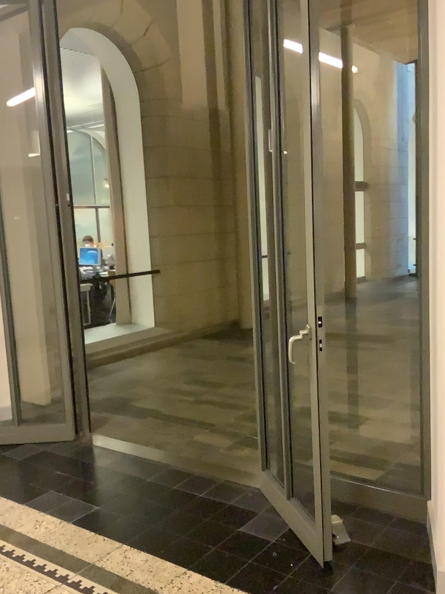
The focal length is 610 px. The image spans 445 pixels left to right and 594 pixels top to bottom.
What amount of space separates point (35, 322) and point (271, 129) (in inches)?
89.8

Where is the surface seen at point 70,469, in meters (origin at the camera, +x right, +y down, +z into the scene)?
(-0.96, 1.09, 3.86)

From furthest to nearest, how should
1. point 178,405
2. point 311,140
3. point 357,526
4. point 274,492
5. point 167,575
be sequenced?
point 178,405 → point 274,492 → point 357,526 → point 167,575 → point 311,140

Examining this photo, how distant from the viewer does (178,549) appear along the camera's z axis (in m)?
2.87

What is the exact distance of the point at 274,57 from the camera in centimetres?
294

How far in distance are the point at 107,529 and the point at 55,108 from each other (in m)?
2.72

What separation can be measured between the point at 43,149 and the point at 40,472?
213 cm

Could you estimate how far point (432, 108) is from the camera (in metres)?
2.28

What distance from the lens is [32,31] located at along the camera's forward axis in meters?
4.08

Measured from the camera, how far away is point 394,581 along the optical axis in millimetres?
2554

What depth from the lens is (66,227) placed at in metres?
4.26

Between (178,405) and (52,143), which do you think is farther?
(178,405)

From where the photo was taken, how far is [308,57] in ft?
7.93

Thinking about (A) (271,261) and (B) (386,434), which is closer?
(A) (271,261)

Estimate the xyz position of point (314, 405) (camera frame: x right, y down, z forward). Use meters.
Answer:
(0.39, 0.46, 2.61)

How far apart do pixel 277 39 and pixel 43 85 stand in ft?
6.24

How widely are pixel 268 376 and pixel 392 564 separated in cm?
109

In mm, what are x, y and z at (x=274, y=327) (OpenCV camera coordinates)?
(274, 164, 3261)

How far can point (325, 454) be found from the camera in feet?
8.85

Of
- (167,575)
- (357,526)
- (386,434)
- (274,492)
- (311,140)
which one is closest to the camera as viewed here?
(311,140)

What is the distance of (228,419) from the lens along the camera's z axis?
183 inches

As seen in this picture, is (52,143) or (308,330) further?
(52,143)

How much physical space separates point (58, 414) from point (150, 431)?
0.72 meters
